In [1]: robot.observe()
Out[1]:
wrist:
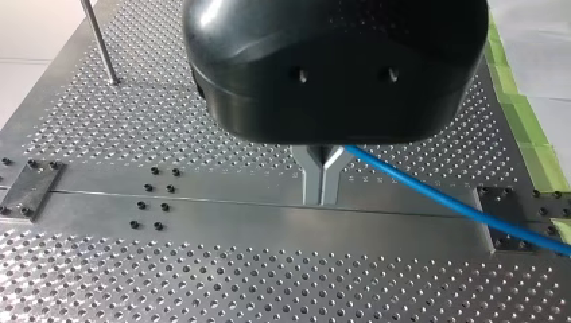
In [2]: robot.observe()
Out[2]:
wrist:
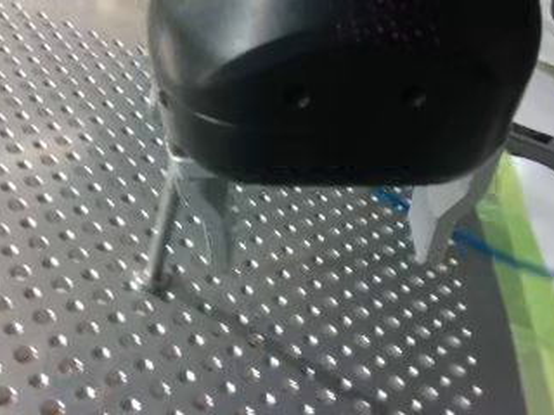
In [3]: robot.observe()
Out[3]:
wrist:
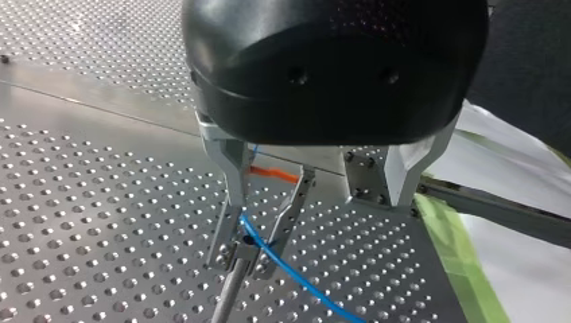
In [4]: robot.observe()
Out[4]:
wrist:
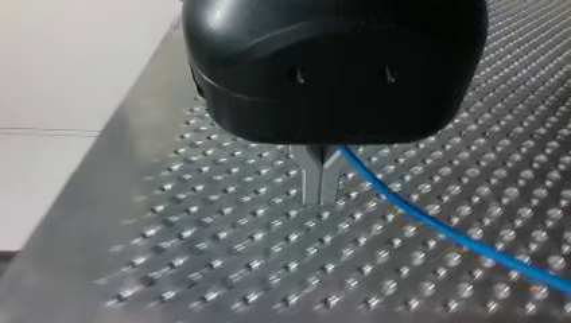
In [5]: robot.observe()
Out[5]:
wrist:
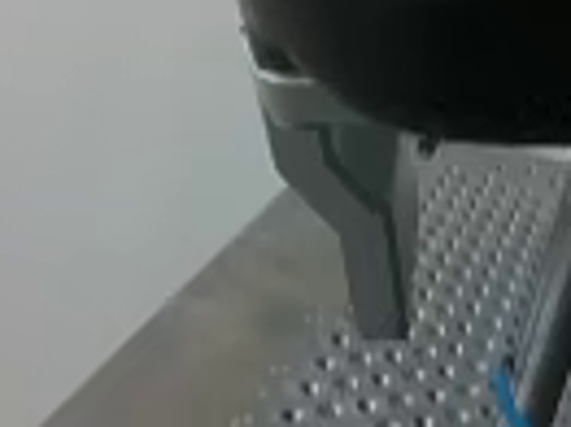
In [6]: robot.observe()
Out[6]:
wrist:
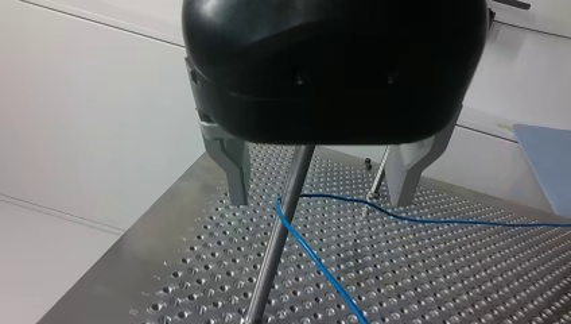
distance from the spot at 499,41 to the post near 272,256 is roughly 127 cm
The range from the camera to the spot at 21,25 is 119 cm.
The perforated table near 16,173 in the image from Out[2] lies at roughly 30 cm from the camera.
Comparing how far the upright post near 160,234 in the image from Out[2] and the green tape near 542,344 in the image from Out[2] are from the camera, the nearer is the upright post.
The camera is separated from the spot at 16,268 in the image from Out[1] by 48 cm.
